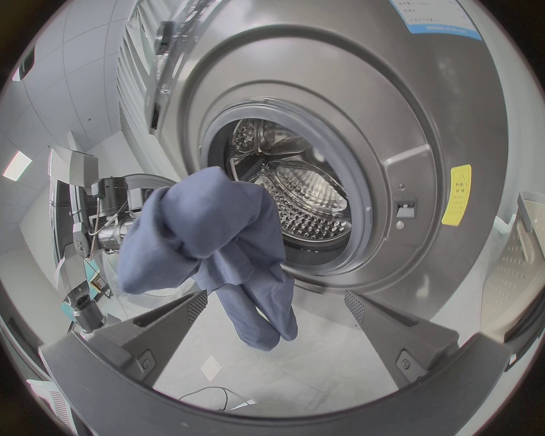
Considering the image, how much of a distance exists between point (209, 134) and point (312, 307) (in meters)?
0.53

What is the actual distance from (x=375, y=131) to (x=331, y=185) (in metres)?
0.39

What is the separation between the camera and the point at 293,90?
10.8 centimetres

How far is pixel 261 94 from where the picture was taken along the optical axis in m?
0.12

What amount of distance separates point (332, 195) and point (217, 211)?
44.9cm

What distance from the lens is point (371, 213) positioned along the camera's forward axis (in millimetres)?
134

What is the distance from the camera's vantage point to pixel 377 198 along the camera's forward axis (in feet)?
0.41

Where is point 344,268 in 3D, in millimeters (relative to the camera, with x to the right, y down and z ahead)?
(113, 83, 215)

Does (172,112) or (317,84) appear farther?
(172,112)

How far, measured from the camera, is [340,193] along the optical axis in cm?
46.2

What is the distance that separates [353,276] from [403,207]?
0.480 ft

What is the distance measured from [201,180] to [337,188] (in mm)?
432

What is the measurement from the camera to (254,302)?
0.765ft

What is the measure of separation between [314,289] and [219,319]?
574 millimetres

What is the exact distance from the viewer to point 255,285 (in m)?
0.22

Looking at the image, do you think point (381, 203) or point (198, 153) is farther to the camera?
point (198, 153)

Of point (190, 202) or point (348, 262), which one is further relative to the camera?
point (348, 262)

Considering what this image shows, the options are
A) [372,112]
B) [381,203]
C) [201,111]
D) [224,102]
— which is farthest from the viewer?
[201,111]

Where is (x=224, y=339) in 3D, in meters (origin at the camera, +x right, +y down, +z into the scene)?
(-0.214, 0.534, 0.511)

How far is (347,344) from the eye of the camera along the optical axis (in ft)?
1.11

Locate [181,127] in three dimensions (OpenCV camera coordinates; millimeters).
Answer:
(-178, -174, 231)

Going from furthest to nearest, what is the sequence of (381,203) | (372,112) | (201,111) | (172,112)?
(172,112), (201,111), (381,203), (372,112)

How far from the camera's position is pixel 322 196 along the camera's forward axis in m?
0.51
